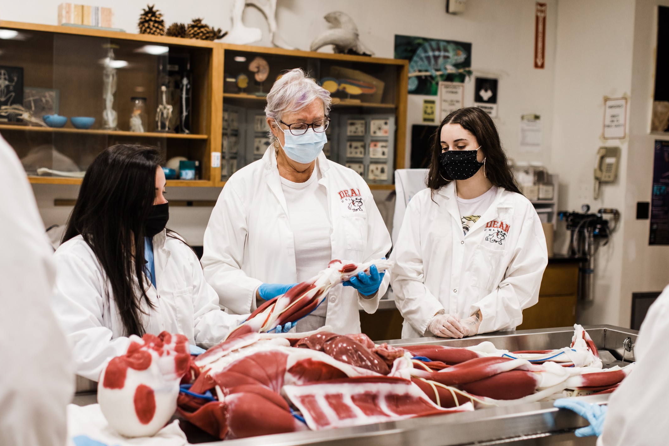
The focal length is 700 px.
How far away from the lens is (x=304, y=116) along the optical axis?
2.64 meters

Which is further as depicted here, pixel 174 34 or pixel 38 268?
pixel 174 34

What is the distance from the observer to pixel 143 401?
1.35m

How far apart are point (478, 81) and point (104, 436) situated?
4677mm

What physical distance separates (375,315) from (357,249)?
1325mm

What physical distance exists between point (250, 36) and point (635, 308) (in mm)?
3421

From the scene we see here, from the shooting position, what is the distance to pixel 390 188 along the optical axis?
4839 millimetres

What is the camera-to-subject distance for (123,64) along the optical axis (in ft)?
13.4

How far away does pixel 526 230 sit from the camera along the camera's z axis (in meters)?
2.65

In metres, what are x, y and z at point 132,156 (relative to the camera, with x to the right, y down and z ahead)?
(-0.58, -0.19, 1.97)

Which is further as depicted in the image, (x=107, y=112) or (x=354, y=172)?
(x=107, y=112)

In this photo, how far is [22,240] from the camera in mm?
920

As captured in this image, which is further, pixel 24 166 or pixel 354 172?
pixel 24 166

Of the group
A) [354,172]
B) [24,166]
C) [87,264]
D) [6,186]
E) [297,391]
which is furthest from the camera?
[24,166]

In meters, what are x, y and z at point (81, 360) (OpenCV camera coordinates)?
(-0.63, 0.34, 1.70)

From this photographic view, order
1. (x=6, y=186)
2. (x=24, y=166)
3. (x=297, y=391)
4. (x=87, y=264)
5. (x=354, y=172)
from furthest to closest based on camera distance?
1. (x=24, y=166)
2. (x=354, y=172)
3. (x=87, y=264)
4. (x=297, y=391)
5. (x=6, y=186)

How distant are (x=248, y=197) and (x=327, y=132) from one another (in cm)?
202

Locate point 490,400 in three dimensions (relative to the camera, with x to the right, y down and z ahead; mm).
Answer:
(387, 442, 1750)

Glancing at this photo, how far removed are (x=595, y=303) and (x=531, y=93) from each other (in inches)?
68.2

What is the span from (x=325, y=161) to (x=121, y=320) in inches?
46.9

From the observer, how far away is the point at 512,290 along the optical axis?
100 inches

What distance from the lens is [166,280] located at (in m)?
2.10

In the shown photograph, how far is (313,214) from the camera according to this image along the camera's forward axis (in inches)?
108
